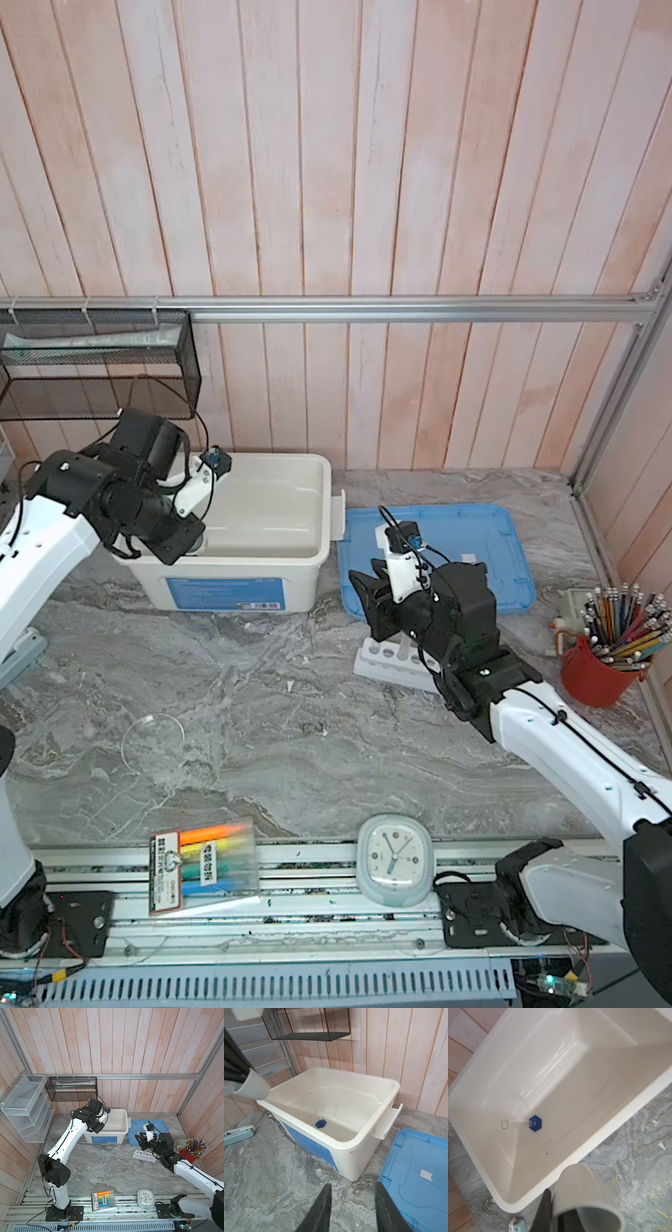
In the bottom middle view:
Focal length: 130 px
left/right shift for the white bin at (298, 1122)	0.102 meters to the left
fingertips to the white bin at (298, 1122) along approach axis	0.154 meters
